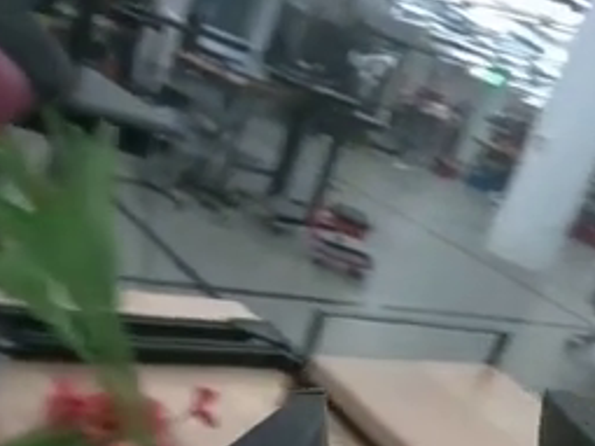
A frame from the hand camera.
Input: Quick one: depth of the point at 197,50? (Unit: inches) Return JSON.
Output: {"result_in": 198.6}
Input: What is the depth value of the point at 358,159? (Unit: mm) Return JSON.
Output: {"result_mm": 5259}
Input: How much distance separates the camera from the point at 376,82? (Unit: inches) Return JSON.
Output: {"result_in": 206.7}
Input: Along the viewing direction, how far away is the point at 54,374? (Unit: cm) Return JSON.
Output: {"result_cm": 66.4}
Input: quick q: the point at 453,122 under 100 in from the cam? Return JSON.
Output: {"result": false}
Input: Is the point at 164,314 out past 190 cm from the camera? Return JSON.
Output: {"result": false}
